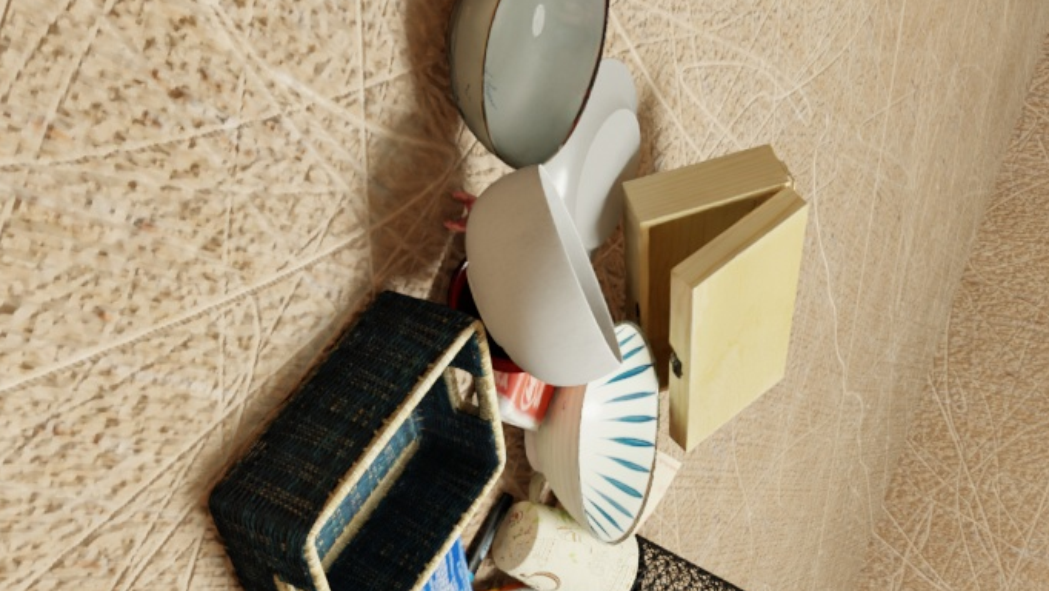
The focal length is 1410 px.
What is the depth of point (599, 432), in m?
1.085
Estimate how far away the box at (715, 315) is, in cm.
116.2
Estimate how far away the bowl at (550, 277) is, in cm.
84.5
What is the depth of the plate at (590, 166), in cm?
107.1
